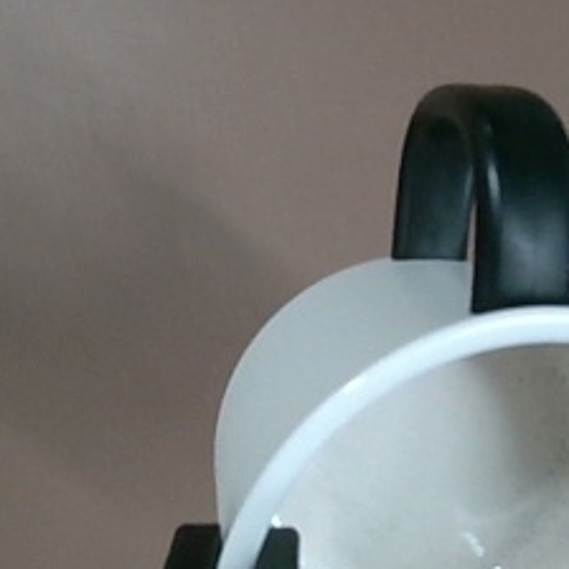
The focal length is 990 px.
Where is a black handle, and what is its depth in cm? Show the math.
Pixel: (486, 158)
Edge pixels: (481, 311), (494, 88)
Size in the image = √((494 - 481)² + (311 - 88)²) = 223 px
Real size ≈ 3.4 cm
Distance = focal length × real size / size in the image = 990 × 3.4 / 223 = 15.1 cm
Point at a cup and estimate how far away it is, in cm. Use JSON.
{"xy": [532, 483], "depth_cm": 20.4}
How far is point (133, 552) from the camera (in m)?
0.382
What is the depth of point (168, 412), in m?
0.388
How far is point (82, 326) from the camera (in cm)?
39.3
